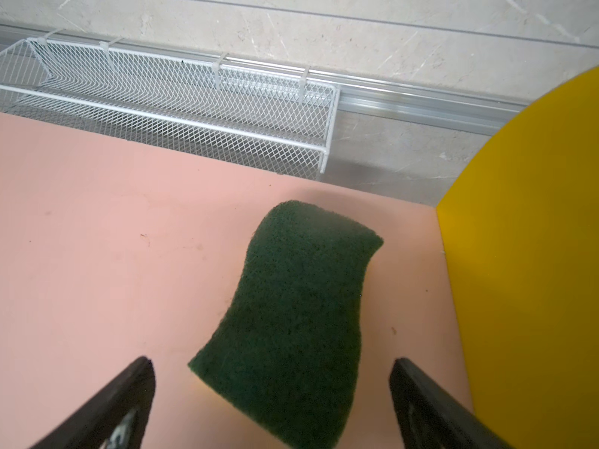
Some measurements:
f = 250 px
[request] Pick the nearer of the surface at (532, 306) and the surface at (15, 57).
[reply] The surface at (532, 306) is closer to the camera.
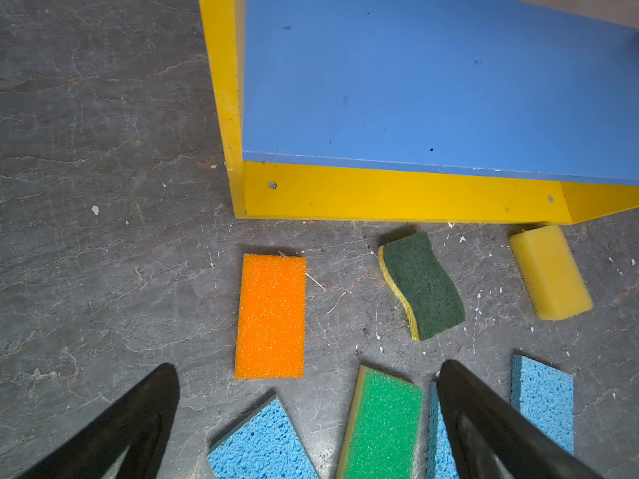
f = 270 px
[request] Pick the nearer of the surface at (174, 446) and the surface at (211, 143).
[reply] The surface at (174, 446) is closer to the camera.
